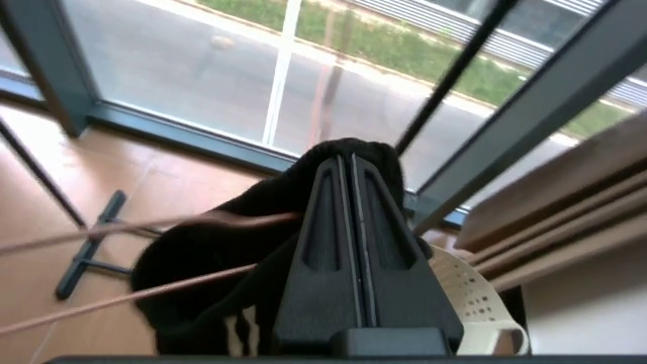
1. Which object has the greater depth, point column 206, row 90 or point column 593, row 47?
point column 206, row 90
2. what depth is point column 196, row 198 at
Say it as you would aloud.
four feet
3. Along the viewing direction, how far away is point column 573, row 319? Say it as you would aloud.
four feet
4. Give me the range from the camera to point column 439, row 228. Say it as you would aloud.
five feet
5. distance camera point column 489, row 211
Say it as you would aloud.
four feet
